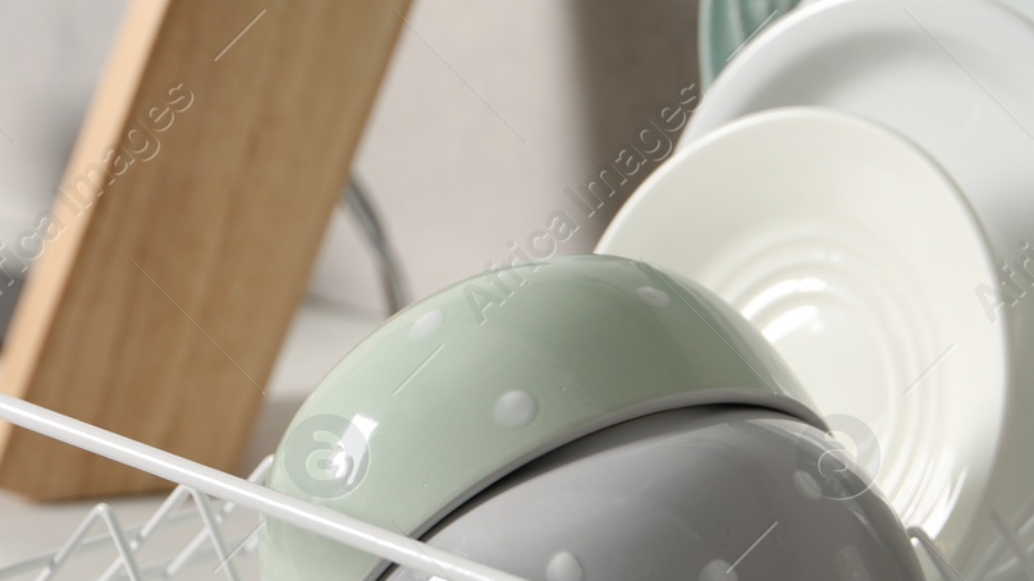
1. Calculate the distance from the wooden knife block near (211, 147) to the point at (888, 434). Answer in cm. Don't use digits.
Thirty-four centimetres.
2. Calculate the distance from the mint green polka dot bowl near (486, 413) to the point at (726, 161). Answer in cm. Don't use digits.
Seventeen centimetres.
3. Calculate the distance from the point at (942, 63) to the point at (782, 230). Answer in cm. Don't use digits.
Six centimetres.
